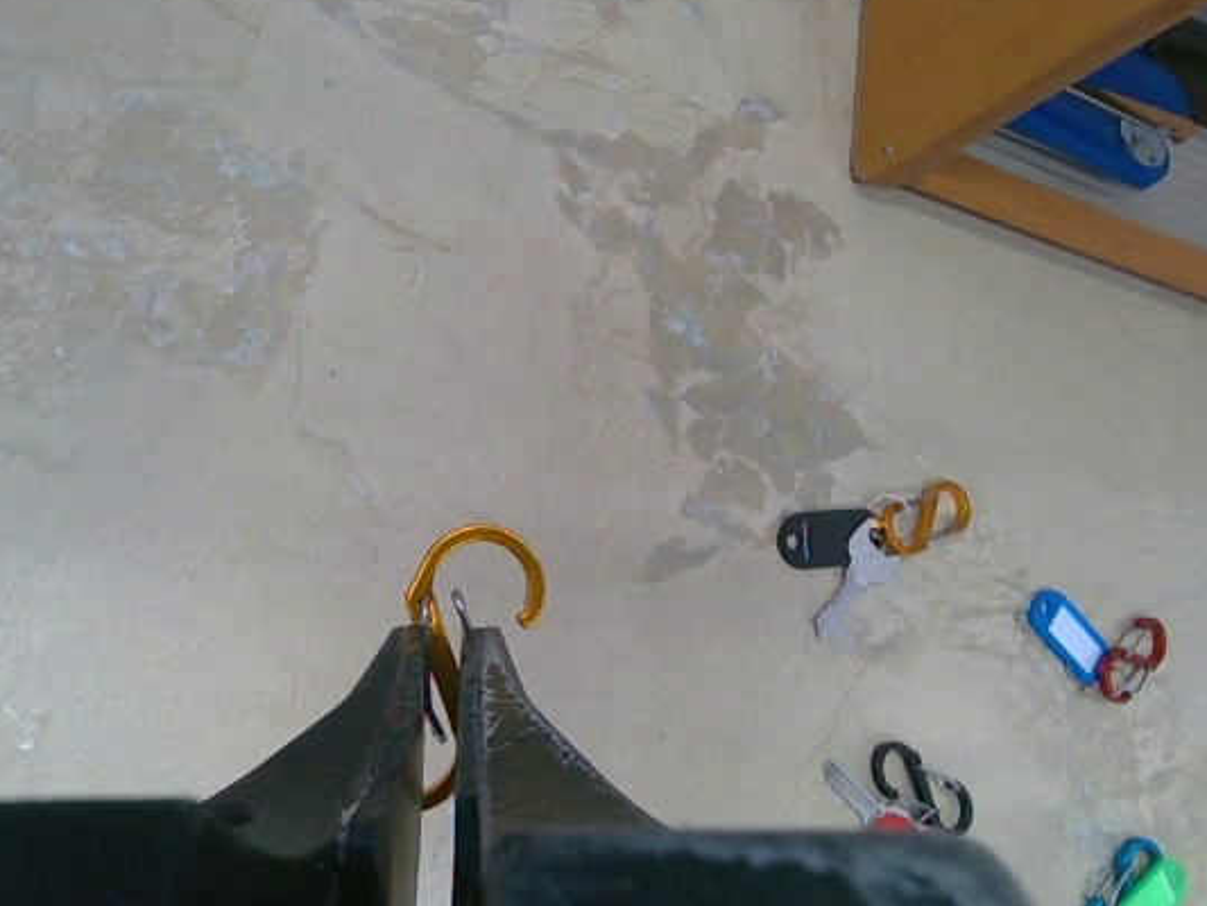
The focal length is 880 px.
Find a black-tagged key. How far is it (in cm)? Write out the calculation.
Location: (811, 535)
Edges: (825, 510), (825, 567)
Size in pixels = 567 - 510 = 57 px
True size ≈ 2.2 cm
Depth = focal length · true size / size in pixels = 880 · 2.2 / 57 = 34.0 cm
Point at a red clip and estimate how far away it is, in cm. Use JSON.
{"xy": [1124, 660], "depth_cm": 38.4}
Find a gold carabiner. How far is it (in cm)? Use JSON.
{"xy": [936, 490], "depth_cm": 36.2}
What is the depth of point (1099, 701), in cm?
38.3
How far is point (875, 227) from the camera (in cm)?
37.1
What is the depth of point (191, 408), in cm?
27.5
